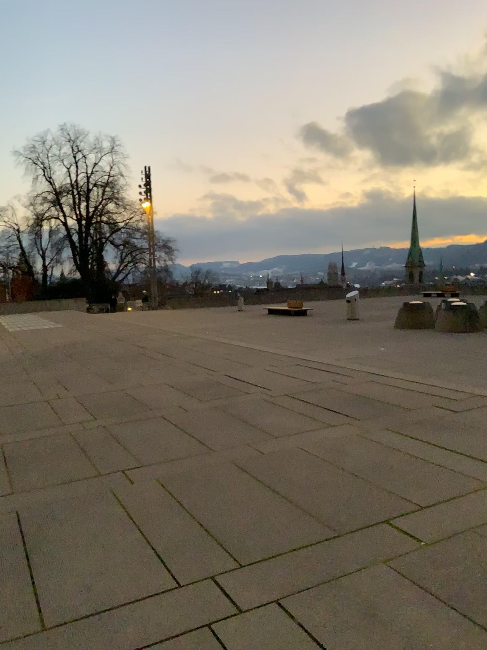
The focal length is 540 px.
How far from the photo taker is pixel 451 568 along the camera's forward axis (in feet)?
10.2

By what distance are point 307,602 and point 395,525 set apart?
1061 mm

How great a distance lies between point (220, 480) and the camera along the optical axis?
463 centimetres

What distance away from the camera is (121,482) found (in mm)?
4691

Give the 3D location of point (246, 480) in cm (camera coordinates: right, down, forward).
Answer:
(3, 138, 461)

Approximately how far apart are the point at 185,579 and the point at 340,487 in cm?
163

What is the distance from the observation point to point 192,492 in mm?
4406

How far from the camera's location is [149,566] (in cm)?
332

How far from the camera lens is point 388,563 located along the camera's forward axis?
3.20 metres

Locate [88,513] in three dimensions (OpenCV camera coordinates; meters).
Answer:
(-1.17, 1.48, 4.11)

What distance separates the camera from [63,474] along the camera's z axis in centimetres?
489

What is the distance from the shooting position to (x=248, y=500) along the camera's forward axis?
13.8 feet

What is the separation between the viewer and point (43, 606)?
2922 mm

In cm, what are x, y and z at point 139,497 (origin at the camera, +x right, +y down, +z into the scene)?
(-83, 145, 436)
